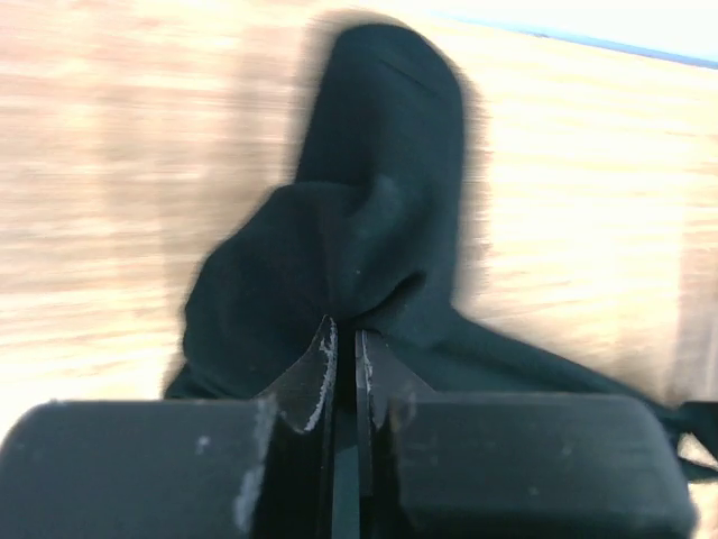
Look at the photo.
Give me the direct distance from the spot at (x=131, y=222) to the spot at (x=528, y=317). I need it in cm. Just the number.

28.6

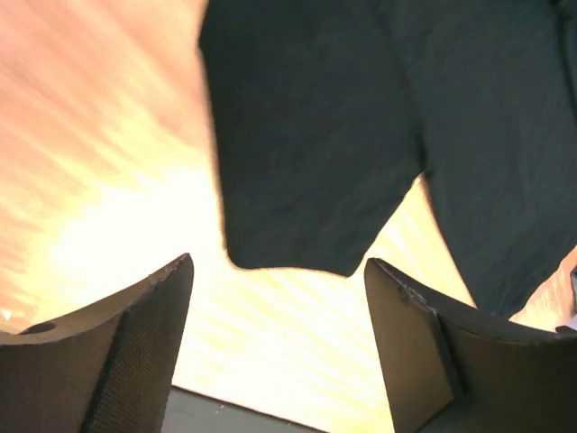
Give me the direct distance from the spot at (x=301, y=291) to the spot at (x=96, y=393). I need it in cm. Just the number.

24.5

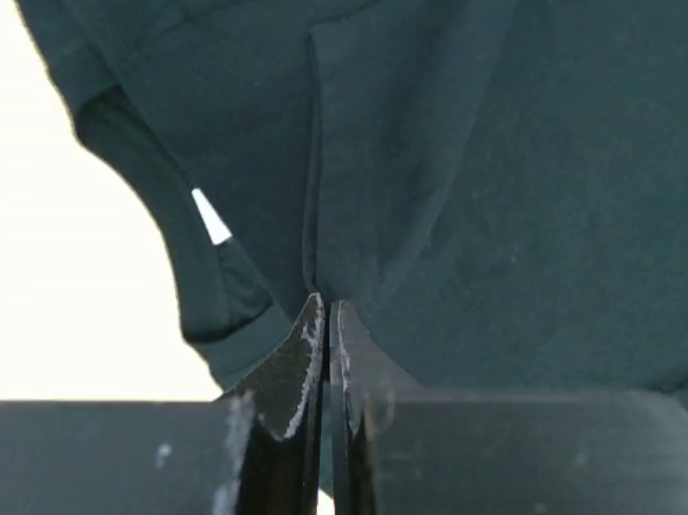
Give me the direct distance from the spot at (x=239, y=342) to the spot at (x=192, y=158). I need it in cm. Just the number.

10.3

